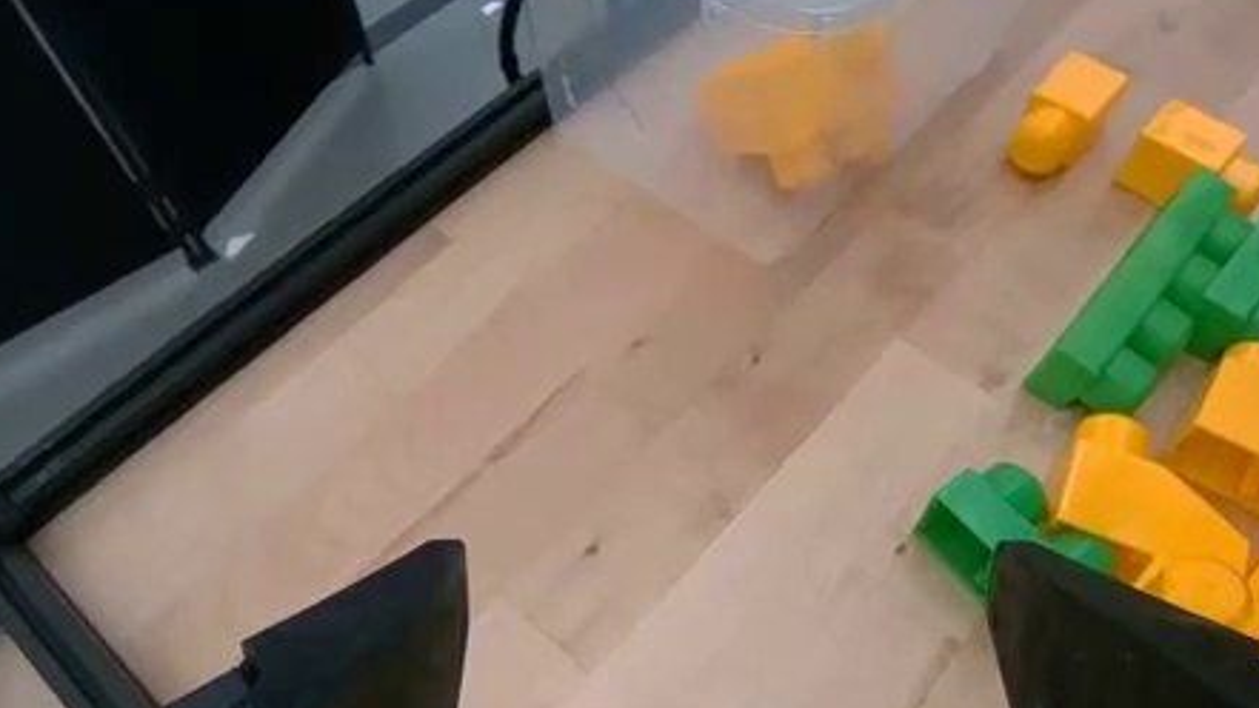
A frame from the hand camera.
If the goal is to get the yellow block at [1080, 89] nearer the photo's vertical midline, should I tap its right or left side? right
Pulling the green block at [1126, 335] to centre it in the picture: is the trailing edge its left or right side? right
